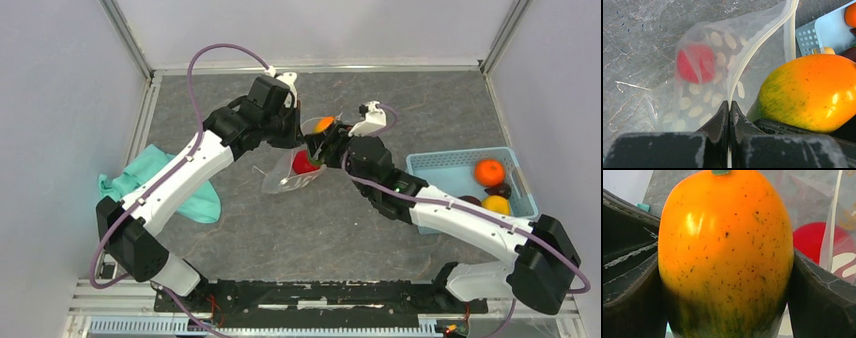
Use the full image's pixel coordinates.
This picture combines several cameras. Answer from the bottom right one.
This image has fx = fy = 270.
Depth to the mango at pixel (x=726, y=266), please. Use centimetres.
9.1 centimetres
